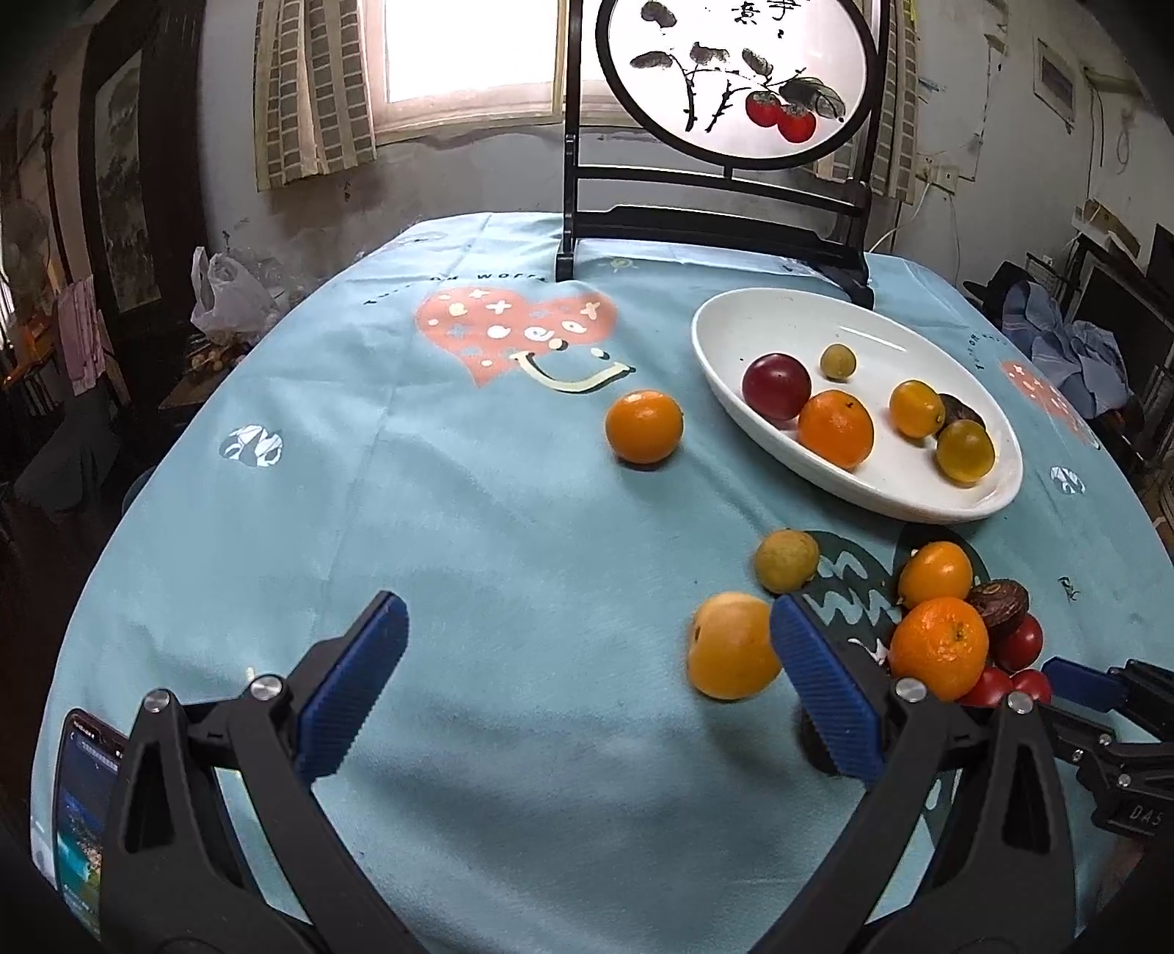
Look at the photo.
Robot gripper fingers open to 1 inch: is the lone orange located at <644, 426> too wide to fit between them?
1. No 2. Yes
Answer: 2.
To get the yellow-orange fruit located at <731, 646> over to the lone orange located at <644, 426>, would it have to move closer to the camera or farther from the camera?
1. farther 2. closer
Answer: 1.
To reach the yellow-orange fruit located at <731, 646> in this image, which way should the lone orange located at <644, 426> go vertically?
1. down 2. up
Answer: 1.
